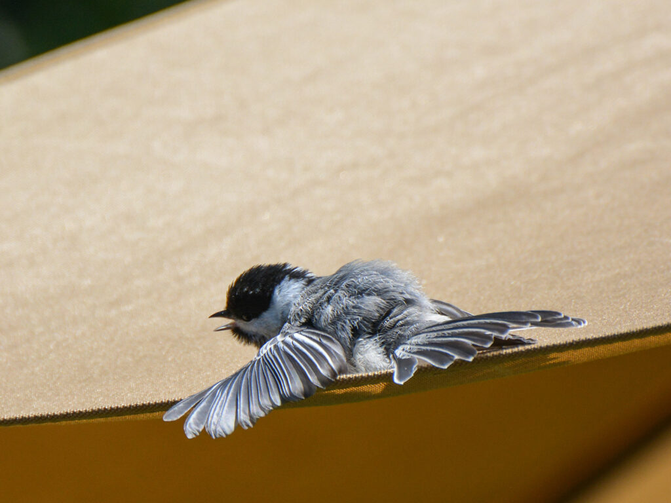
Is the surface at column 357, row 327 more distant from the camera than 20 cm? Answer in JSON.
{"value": true}
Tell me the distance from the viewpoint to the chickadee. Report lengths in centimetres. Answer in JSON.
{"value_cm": 34.7}
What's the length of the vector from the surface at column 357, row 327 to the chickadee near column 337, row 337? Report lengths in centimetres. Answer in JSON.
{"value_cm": 0.7}
